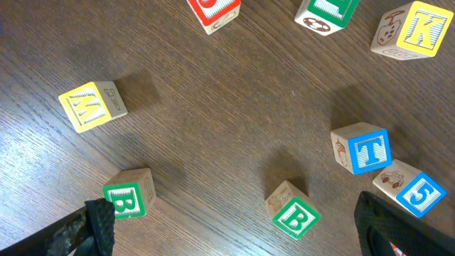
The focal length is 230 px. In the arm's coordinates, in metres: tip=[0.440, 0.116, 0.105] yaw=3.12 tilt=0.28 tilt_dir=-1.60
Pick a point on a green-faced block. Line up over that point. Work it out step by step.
Green-faced block: pixel (129, 190)
Where the gripper would land: (226, 143)
Gap right in the picture ≈ -0.076 m
Gap up in the picture ≈ -0.032 m
Picture right, in the arm's axes = (cos(yaw), sin(yaw)) = (cos(3.12), sin(3.12)) = (-1.000, 0.022)
Picture up, in the arm's axes = (-sin(yaw), cos(yaw)) = (-0.022, -1.000)
Move = gap right * picture right + gap up * picture up = -0.076 * (-1.000, 0.022) + (-0.032) * (-0.022, -1.000) = (0.077, 0.030) m
Goal = tip + move = (0.440, 0.116) + (0.077, 0.030) = (0.517, 0.146) m
Distance to move = sqrt(0.077^2 + 0.030^2) = 0.083 m
Already lined up (within 0.02 m)? 0.083 >= 0.02, so no
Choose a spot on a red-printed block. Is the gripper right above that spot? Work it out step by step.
Red-printed block: pixel (217, 11)
Where the gripper would land: (226, 143)
Gap right in the picture ≈ -0.007 m
Gap up in the picture ≈ 0.101 m
Picture right, in the arm's axes = (cos(yaw), sin(yaw)) = (cos(3.12), sin(3.12)) = (-1.000, 0.022)
Picture up, in the arm's axes = (-sin(yaw), cos(yaw)) = (-0.022, -1.000)
Move = gap right * picture right + gap up * picture up = -0.007 * (-1.000, 0.022) + 0.101 * (-0.022, -1.000) = (0.005, -0.101) m
Goal = tip + move = (0.440, 0.116) + (0.005, -0.101) = (0.445, 0.015) m
Distance to move = sqrt(0.005^2 + (-0.101)^2) = 0.101 m
Lined up (within 0.02 m)? 0.101 >= 0.02, so no
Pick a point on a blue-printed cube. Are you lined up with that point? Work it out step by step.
Blue-printed cube: pixel (360, 144)
Where the gripper would land: (226, 143)
Gap right in the picture ≈ 0.103 m
Gap up in the picture ≈ 0.008 m
Picture right, in the arm's axes = (cos(yaw), sin(yaw)) = (cos(3.12), sin(3.12)) = (-1.000, 0.022)
Picture up, in the arm's axes = (-sin(yaw), cos(yaw)) = (-0.022, -1.000)
Move = gap right * picture right + gap up * picture up = 0.103 * (-1.000, 0.022) + 0.008 * (-0.022, -1.000) = (-0.103, -0.006) m
Goal = tip + move = (0.440, 0.116) + (-0.103, -0.006) = (0.337, 0.110) m
Distance to move = sqrt((-0.103)^2 + (-0.006)^2) = 0.103 m
Lined up (within 0.02 m)? 0.103 >= 0.02, so no
